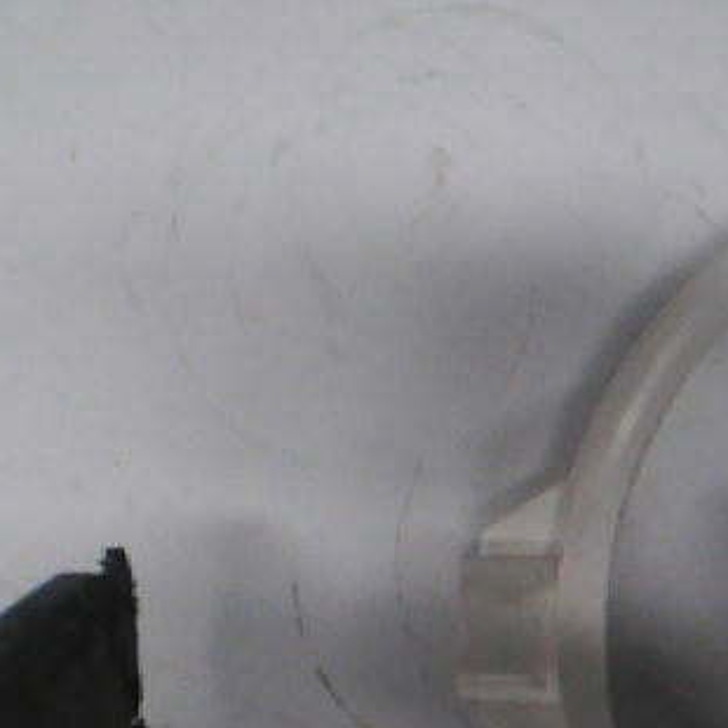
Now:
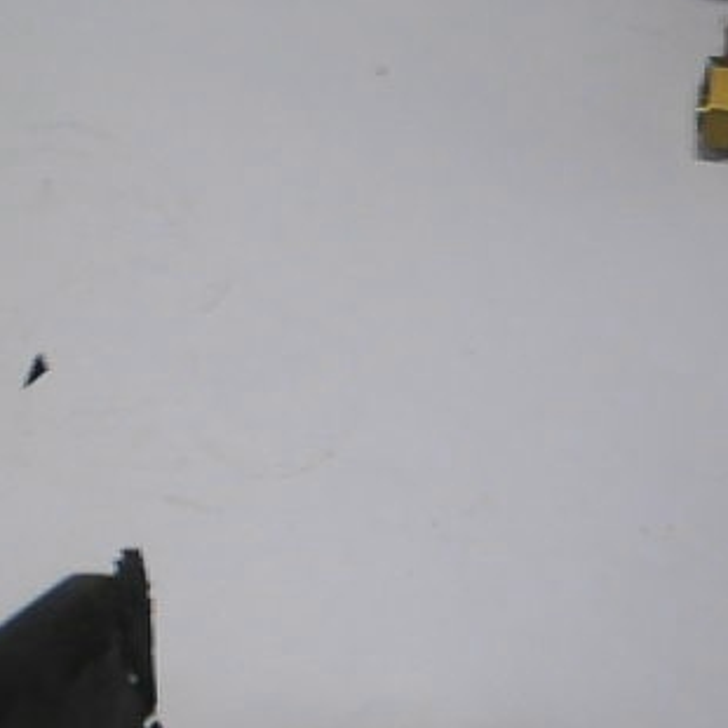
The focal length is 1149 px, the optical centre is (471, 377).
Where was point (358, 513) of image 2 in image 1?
out of view
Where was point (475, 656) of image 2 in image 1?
out of view
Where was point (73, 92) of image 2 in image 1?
out of view
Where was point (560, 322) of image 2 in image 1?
out of view
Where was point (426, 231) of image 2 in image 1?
out of view
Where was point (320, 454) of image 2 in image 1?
out of view
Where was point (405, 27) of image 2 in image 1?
out of view
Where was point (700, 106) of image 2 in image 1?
out of view
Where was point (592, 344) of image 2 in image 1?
out of view
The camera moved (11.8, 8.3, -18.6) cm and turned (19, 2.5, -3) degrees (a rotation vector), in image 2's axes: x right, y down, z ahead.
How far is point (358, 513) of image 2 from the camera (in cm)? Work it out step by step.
Same point in image 1: out of view, so can't triangulate
Estimated depth ≈ 31.3 cm
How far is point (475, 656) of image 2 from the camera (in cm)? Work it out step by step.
Same point in image 1: out of view, so can't triangulate
Estimated depth ≈ 30.1 cm
